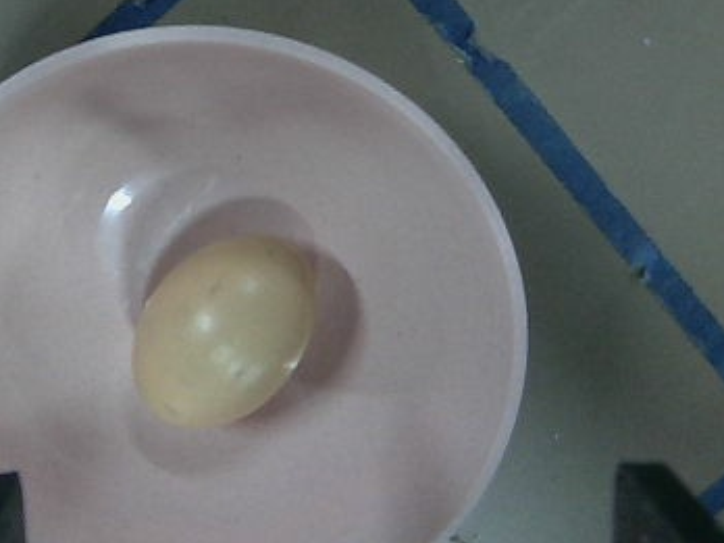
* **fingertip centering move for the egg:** left: 0.6 inches; up: 0.1 inches
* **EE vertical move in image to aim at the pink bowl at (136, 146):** up
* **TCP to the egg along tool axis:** 3.3 inches
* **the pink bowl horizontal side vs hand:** left
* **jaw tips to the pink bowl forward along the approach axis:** 4.2 inches
